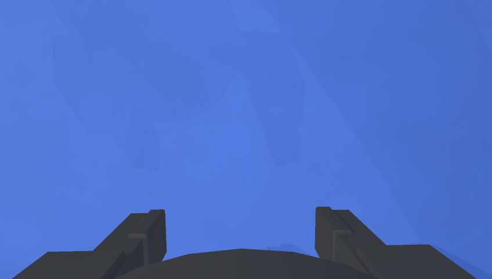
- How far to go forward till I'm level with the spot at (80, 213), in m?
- about 0.047 m
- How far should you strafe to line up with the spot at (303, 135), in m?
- right 0.040 m
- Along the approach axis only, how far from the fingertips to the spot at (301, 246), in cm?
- about 5.0 cm
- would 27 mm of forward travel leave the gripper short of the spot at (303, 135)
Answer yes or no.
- yes
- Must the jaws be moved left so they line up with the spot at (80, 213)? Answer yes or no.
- yes
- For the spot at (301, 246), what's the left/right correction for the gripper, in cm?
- right 4.0 cm
